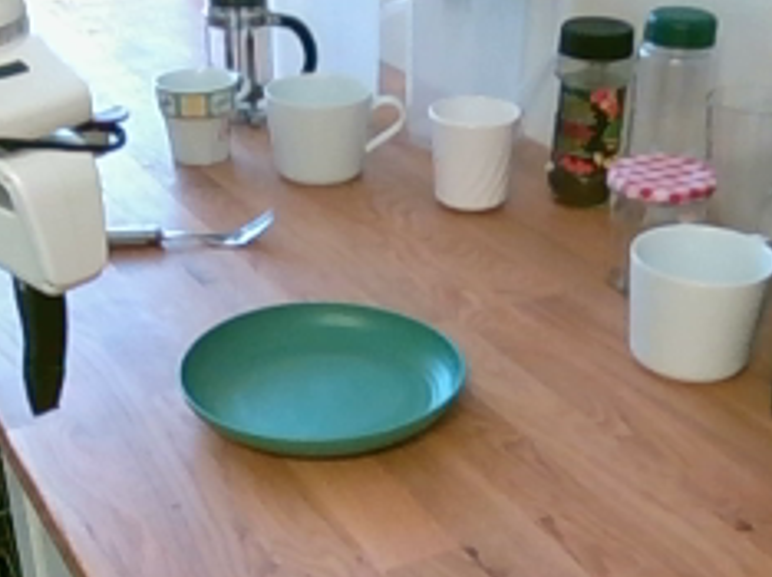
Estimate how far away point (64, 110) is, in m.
0.638
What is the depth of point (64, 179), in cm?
64.4
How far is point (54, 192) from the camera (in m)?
0.642
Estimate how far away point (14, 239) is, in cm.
66.7
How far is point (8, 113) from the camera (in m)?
0.620
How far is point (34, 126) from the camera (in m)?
0.629
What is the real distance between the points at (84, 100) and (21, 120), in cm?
3.8
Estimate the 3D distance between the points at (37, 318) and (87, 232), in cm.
7.2
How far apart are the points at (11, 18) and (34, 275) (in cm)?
13.1
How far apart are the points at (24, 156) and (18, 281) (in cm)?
8.6
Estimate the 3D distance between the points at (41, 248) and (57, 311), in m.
0.075
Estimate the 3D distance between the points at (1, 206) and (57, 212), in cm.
3.9
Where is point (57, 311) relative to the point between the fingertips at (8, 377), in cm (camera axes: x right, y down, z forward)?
4.6, -3.4, -6.5
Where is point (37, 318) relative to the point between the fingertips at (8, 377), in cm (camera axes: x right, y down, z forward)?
3.6, -2.9, -7.3
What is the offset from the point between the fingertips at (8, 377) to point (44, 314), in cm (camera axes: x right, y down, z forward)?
4.0, -3.1, -7.1
